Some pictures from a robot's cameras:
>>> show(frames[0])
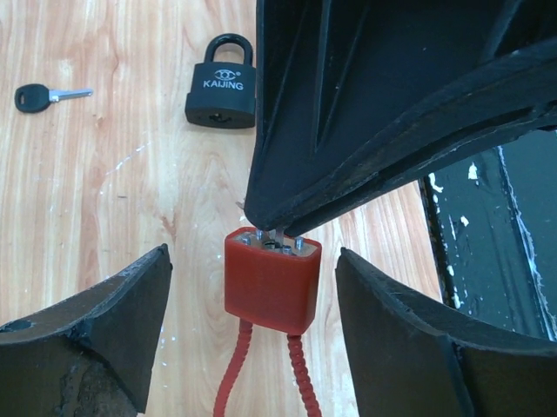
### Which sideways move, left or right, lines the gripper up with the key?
left

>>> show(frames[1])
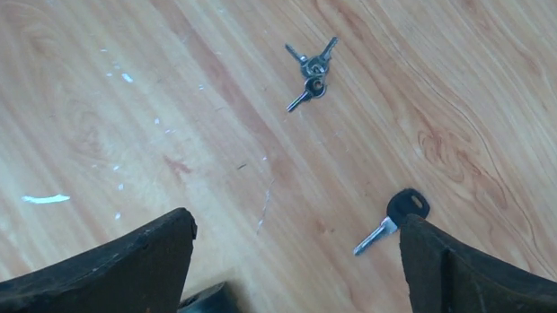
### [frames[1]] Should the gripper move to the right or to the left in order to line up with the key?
right

